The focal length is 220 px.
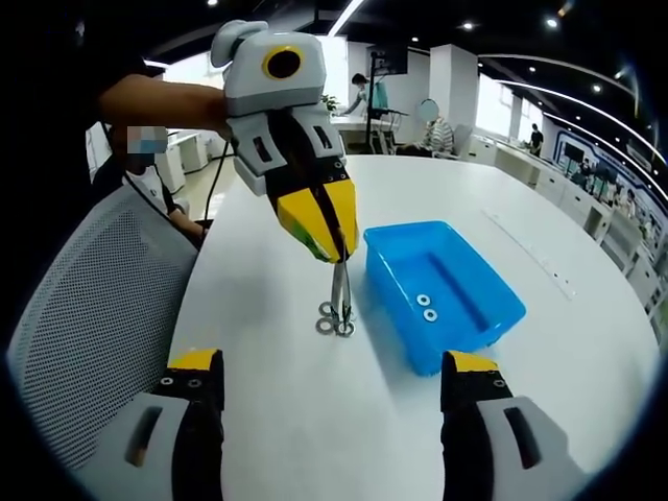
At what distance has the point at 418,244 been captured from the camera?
27.9 centimetres

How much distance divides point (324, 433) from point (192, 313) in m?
0.190

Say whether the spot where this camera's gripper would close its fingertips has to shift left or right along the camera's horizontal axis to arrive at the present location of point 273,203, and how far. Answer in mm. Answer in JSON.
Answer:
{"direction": "left", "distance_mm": 41}

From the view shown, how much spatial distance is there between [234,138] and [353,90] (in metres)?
4.351

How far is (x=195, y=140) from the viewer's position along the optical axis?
285.7 cm

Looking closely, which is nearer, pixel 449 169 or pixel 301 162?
pixel 301 162

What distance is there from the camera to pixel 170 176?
2362mm

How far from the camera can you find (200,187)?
2.564 meters

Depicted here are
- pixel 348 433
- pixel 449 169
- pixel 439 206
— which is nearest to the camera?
pixel 348 433

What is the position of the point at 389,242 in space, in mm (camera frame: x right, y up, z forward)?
(66, 15, 264)

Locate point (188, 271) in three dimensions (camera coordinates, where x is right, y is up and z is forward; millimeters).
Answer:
(-219, -26, 274)

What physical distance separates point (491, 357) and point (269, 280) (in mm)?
267

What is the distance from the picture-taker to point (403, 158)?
2.447 ft

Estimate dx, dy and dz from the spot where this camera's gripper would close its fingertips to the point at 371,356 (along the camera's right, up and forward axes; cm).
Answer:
(2.8, -3.0, 5.8)

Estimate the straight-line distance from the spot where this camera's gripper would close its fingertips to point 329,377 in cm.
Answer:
6.1

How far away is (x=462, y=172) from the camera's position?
0.674 m

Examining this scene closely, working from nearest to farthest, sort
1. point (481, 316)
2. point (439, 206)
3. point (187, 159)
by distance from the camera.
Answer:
point (481, 316) < point (439, 206) < point (187, 159)

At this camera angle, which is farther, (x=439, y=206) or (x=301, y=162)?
(x=439, y=206)

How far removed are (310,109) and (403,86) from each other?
464.4 centimetres

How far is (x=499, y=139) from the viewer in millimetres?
3571

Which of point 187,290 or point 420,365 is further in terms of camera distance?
point 187,290

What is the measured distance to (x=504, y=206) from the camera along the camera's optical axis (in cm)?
46.7

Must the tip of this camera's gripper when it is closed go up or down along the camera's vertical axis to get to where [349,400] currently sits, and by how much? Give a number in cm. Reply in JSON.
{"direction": "down", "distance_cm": 5.6}

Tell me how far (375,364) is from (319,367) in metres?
0.049

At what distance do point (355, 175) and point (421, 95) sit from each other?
4.416 metres

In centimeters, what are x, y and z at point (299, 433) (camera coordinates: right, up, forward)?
(-2.8, -13.7, 12.6)

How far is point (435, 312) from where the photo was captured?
214mm
